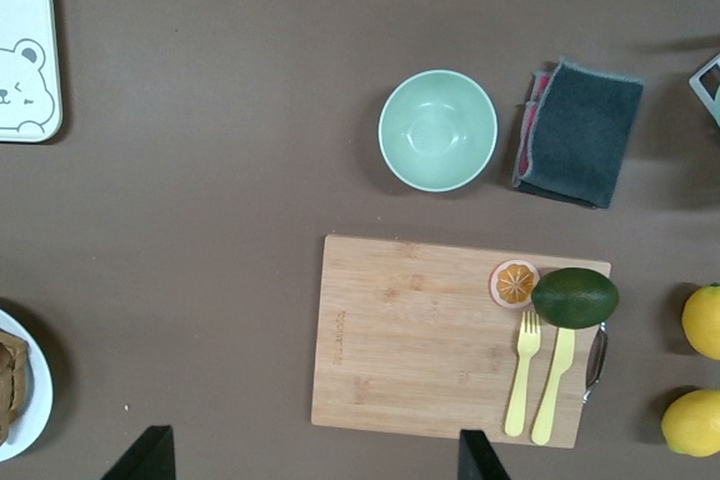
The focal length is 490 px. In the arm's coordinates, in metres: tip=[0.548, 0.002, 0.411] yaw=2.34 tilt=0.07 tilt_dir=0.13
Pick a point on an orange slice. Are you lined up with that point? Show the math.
Orange slice: at (515, 278)
Going straight down, the gripper lands at: (354, 257)
Gap right in the image ≈ 0.182 m
Gap up in the image ≈ -0.025 m
Image right, in the arm's axes = (cos(yaw), sin(yaw)) = (cos(2.34), sin(2.34)) = (-0.696, 0.718)
Image up, in the arm's axes = (-sin(yaw), cos(yaw)) = (-0.718, -0.696)
Move = gap right · image right + gap up · image up = 0.182 · (-0.696, 0.718) + (-0.025) · (-0.718, -0.696) = (-0.109, 0.148) m
Target = tip + move = (0.548, 0.002) + (-0.109, 0.148) = (0.439, 0.150) m
Distance to move = √((-0.109)² + 0.148²) = 0.184 m
Lined up (within 0.02 m)? 0.184 ≥ 0.02, so no
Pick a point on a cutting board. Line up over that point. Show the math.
Cutting board: at (418, 344)
Going straight down, the gripper lands at: (354, 257)
Gap right in the image ≈ 0.073 m
Gap up in the image ≈ -0.104 m
Image right, in the arm's axes = (cos(yaw), sin(yaw)) = (cos(2.34), sin(2.34)) = (-0.696, 0.718)
Image up, in the arm's axes = (-sin(yaw), cos(yaw)) = (-0.718, -0.696)
Move = gap right · image right + gap up · image up = 0.073 · (-0.696, 0.718) + (-0.104) · (-0.718, -0.696) = (0.024, 0.125) m
Target = tip + move = (0.548, 0.002) + (0.024, 0.125) = (0.572, 0.127) m
Distance to move = √(0.024² + 0.125²) = 0.127 m
Lined up before the move (within 0.02 m)? 0.127 ≥ 0.02, so no
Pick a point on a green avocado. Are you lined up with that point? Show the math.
Green avocado: at (573, 299)
Going straight down, the gripper lands at: (354, 257)
Gap right in the image ≈ 0.226 m
Gap up in the image ≈ -0.037 m
Image right, in the arm's axes = (cos(yaw), sin(yaw)) = (cos(2.34), sin(2.34)) = (-0.696, 0.718)
Image up, in the arm's axes = (-sin(yaw), cos(yaw)) = (-0.718, -0.696)
Move = gap right · image right + gap up · image up = 0.226 · (-0.696, 0.718) + (-0.037) · (-0.718, -0.696) = (-0.131, 0.188) m
Target = tip + move = (0.548, 0.002) + (-0.131, 0.188) = (0.417, 0.190) m
Distance to move = √((-0.131)² + 0.188²) = 0.229 m
Lined up (within 0.02 m)? 0.229 ≥ 0.02, so no
